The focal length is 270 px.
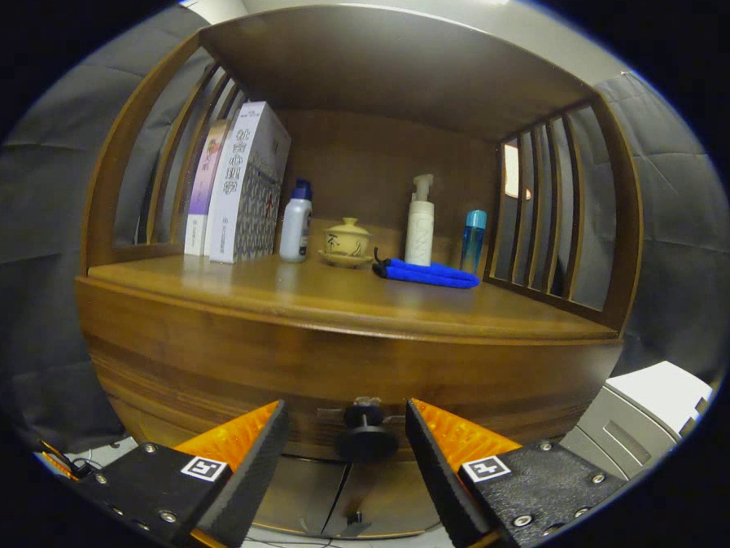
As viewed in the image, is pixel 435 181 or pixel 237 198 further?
pixel 435 181

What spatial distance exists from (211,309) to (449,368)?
16.2cm

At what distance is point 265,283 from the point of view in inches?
8.39

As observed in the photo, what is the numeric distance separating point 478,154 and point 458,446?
593mm

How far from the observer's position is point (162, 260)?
0.813ft

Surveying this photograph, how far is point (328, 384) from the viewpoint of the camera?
156 millimetres

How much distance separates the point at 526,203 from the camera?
1.304ft

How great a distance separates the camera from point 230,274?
0.228 metres

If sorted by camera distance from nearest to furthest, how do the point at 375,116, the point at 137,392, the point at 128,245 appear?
the point at 137,392 → the point at 128,245 → the point at 375,116

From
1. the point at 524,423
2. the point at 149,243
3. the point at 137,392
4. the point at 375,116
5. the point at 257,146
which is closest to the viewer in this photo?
the point at 137,392

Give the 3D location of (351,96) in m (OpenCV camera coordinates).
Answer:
(-0.016, -0.380, 0.388)

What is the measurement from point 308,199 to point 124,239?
0.660 meters

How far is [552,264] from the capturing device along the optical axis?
31.5cm

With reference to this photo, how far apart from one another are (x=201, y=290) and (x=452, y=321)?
177 millimetres

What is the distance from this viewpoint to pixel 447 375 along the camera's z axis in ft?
0.529

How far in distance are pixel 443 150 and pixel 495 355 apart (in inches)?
19.14

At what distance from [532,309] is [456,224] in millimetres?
288

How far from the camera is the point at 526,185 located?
15.33 inches

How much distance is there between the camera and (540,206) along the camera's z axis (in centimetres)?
35.0

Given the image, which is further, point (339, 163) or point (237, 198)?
point (339, 163)

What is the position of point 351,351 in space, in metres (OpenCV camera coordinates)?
(-0.008, 0.054, 0.155)

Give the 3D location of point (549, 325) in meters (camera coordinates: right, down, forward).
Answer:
(0.169, 0.049, 0.195)

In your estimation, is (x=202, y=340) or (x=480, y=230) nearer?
(x=202, y=340)
